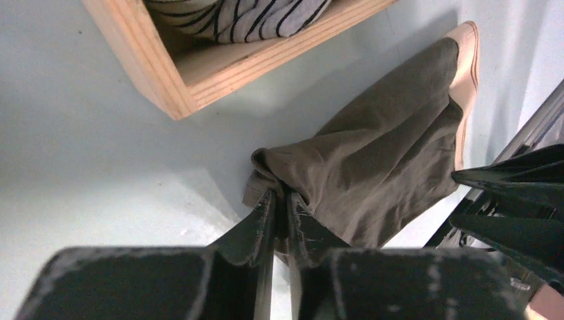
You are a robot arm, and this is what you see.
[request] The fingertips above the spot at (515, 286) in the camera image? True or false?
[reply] true
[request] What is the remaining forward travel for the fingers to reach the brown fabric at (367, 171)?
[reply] 4.4 cm
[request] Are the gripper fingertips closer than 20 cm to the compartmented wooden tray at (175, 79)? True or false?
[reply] true
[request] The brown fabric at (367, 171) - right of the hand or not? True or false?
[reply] true
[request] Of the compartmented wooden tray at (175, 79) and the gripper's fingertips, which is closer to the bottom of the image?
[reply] the gripper's fingertips
